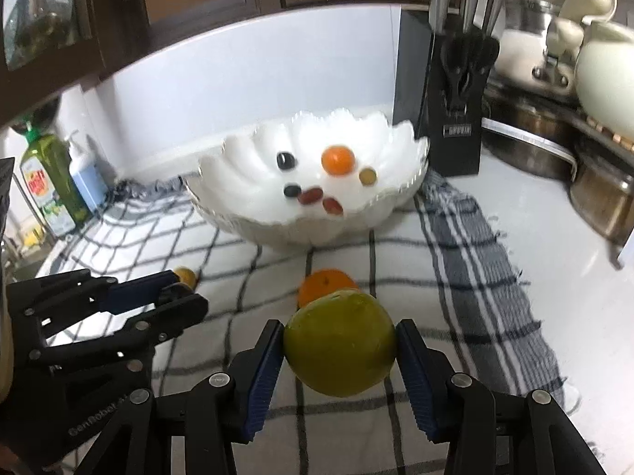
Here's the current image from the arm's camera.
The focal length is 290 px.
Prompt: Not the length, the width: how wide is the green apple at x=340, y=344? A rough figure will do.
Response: 4 centimeters

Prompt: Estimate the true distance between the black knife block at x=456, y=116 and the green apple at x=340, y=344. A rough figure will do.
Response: 33 centimeters

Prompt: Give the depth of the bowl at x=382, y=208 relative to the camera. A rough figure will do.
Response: 24 centimeters

